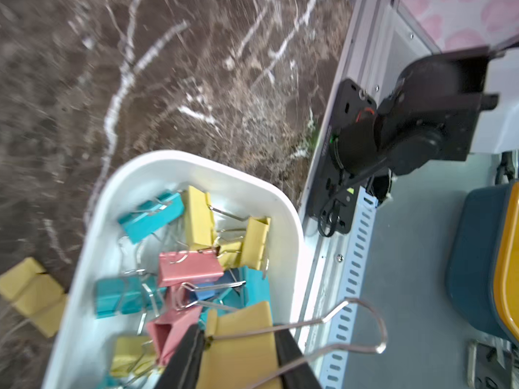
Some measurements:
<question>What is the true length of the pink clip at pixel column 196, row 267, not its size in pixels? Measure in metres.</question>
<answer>around 0.049 m</answer>
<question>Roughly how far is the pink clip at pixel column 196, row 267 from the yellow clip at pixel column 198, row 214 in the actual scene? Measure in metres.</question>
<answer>around 0.043 m</answer>
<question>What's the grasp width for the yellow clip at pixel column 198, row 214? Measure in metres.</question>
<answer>around 0.026 m</answer>
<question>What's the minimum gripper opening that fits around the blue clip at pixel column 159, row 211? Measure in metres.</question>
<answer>around 0.024 m</answer>
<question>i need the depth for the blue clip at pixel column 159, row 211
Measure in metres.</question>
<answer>around 0.205 m</answer>
